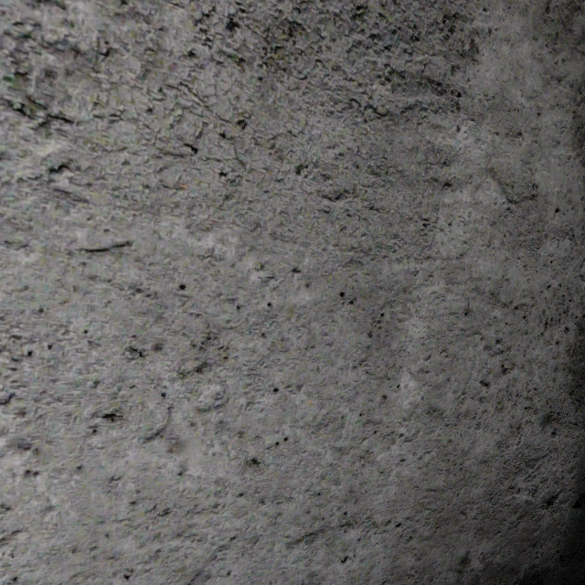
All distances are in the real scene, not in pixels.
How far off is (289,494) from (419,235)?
49.1 inches

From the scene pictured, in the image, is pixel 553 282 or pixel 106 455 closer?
pixel 106 455

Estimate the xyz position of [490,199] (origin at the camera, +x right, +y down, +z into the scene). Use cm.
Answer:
(93, -44, 138)

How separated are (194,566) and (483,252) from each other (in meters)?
1.85

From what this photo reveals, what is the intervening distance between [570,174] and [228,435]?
6.88ft

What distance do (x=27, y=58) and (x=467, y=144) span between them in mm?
1568

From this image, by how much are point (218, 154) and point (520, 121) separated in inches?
55.5

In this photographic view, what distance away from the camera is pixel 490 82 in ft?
4.20

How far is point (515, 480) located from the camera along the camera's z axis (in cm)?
174

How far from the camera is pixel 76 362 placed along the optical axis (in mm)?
928

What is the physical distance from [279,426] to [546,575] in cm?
242

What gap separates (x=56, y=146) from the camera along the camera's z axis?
0.84m

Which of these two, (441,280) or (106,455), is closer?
(106,455)

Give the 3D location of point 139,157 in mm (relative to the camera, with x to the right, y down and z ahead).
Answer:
(-473, -417, 904)

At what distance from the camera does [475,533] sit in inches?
66.8

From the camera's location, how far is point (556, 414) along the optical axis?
70.1 inches

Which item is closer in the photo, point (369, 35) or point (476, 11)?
point (369, 35)

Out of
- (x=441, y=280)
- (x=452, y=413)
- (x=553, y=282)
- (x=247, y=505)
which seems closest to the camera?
(x=247, y=505)

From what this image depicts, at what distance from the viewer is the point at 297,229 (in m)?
1.10

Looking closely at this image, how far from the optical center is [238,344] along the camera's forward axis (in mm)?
1087

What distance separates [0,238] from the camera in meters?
0.82

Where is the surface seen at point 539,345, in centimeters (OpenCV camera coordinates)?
(139, 29, 164)

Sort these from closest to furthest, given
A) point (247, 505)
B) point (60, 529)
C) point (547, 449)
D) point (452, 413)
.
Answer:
1. point (60, 529)
2. point (247, 505)
3. point (452, 413)
4. point (547, 449)
